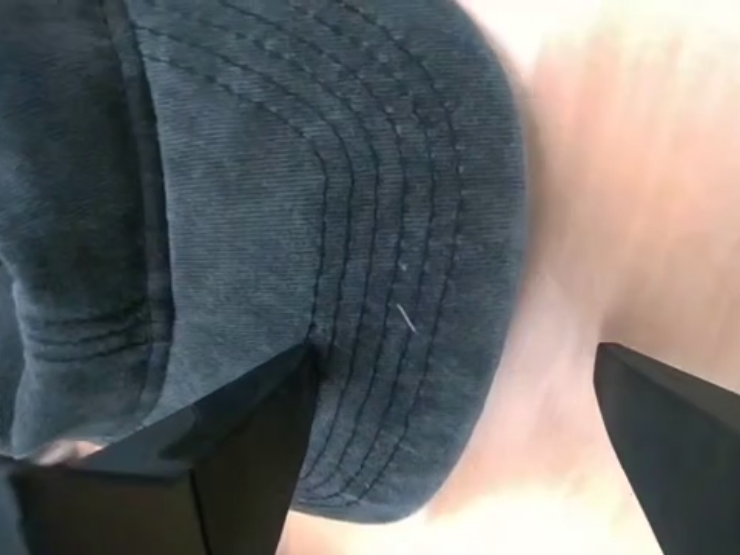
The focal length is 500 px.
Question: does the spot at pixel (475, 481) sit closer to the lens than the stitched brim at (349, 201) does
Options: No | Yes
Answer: No

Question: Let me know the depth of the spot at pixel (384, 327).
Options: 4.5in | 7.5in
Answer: 4.5in

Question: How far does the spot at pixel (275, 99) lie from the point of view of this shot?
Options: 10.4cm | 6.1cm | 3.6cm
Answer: 10.4cm

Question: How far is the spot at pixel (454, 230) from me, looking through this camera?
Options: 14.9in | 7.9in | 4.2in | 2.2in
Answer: 4.2in

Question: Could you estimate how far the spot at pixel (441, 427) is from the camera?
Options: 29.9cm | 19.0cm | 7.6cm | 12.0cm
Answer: 12.0cm

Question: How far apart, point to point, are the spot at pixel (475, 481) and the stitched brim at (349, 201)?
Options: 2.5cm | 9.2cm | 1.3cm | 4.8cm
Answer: 9.2cm

